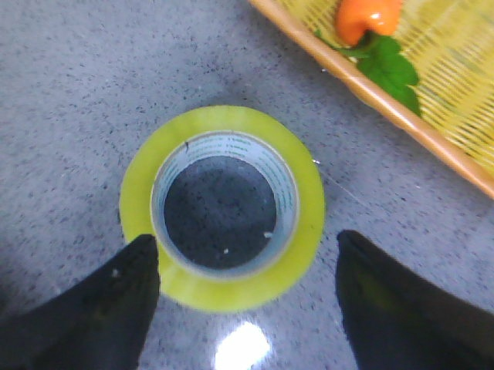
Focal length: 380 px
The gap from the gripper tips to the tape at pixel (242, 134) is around 115 mm.
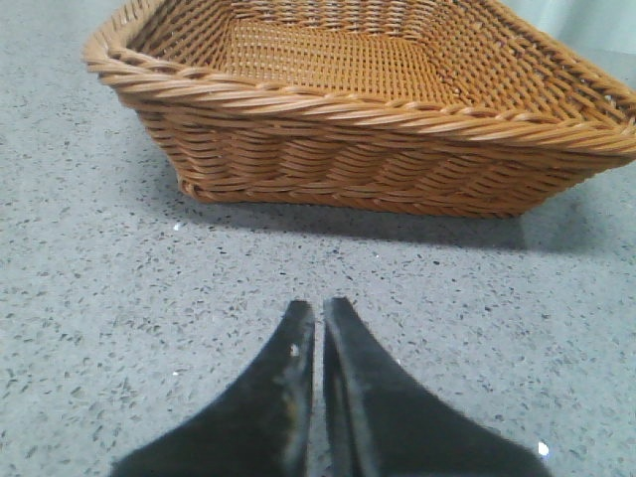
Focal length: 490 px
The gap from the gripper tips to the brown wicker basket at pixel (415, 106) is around 109 mm.
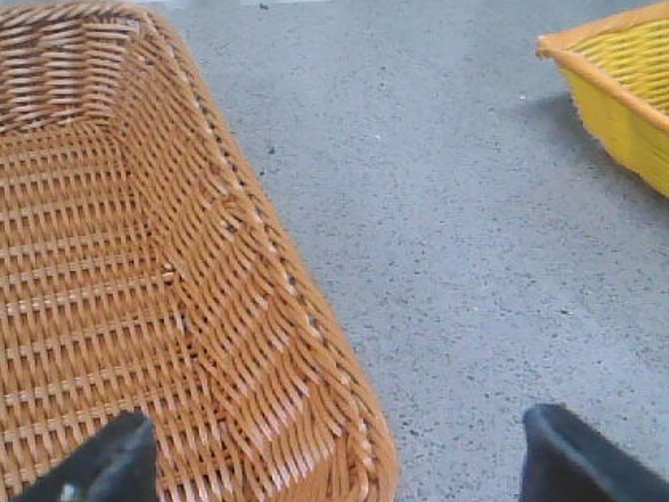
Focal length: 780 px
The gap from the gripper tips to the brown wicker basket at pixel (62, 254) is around 284 mm.
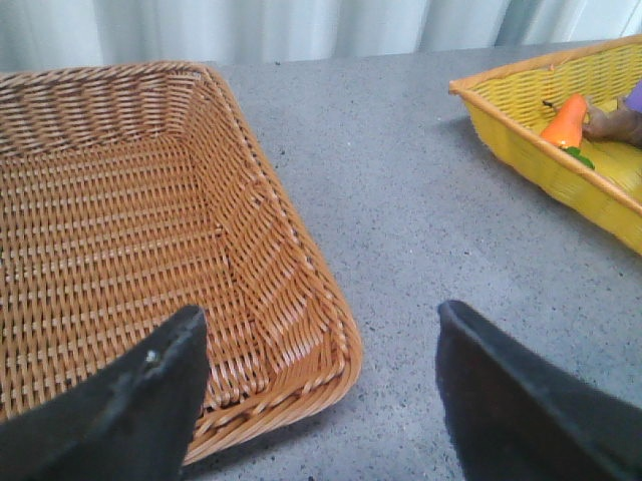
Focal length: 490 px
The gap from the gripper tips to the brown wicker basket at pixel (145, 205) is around 294 mm.
